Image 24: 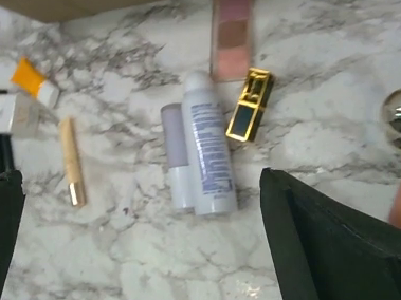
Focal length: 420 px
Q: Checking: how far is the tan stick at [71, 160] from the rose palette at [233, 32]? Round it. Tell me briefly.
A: 11 inches or so.
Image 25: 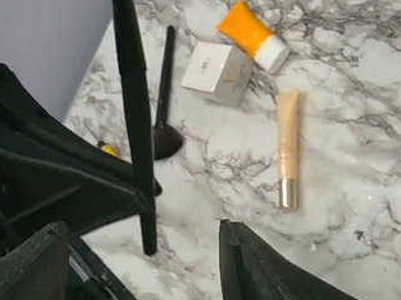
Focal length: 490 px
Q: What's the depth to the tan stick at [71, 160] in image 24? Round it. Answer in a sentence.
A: That's 22 inches.
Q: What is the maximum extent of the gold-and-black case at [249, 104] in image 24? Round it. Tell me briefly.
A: Around 3 inches long.
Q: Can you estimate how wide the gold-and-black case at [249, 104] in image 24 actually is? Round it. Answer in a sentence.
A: I'd put it at 1 inch.
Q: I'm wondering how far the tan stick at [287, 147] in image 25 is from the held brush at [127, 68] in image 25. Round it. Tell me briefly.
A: Just about 13 inches.
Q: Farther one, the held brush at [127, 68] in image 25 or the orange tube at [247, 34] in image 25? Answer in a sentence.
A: The orange tube sits farther back.
